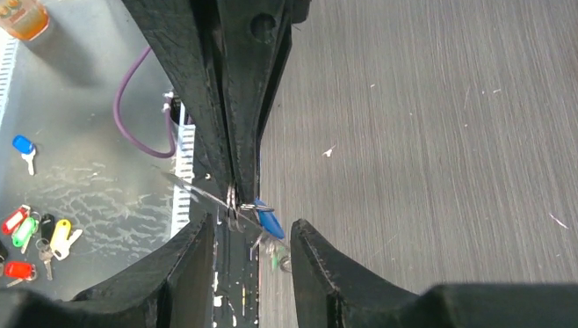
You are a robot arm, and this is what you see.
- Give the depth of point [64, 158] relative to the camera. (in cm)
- I'd say 59.1cm.
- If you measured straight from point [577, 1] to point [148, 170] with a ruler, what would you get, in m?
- About 0.668m.
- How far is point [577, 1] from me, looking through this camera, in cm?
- Its depth is about 58.0cm.
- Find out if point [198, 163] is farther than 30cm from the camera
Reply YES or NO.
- YES
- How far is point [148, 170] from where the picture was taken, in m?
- Somewhere near 0.568m.
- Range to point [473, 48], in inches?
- Maybe 22.6in.
